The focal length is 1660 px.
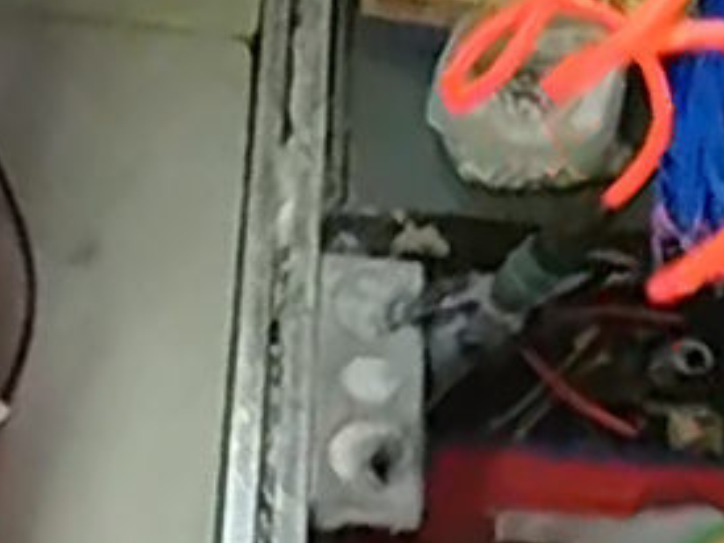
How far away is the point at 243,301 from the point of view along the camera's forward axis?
0.86m

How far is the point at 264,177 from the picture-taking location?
90.8cm

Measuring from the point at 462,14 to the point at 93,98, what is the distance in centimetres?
21.2

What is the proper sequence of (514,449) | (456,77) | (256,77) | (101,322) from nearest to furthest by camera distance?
(456,77)
(101,322)
(256,77)
(514,449)

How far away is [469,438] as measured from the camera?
46.10 inches

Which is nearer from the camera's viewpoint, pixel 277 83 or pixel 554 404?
pixel 277 83

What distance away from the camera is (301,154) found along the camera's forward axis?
924 mm

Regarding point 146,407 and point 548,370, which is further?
point 548,370

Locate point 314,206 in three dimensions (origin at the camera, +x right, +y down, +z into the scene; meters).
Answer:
(-0.026, -0.035, 0.902)

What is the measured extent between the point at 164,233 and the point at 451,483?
0.40 metres

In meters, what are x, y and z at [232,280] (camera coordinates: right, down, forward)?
(-0.067, 0.005, 0.868)

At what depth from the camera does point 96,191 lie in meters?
0.88

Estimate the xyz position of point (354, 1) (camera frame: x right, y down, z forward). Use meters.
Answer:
(-0.005, -0.156, 0.976)

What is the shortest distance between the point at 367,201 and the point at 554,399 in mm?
326

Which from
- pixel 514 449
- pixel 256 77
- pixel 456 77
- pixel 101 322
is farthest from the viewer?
pixel 514 449

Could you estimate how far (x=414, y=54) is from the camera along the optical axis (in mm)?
949

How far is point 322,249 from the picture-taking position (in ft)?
2.91

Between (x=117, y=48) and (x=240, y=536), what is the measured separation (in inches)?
13.15

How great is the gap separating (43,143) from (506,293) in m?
0.26

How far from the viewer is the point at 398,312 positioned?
0.87m

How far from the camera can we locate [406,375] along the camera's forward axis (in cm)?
84.9

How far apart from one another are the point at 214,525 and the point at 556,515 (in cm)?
44.1
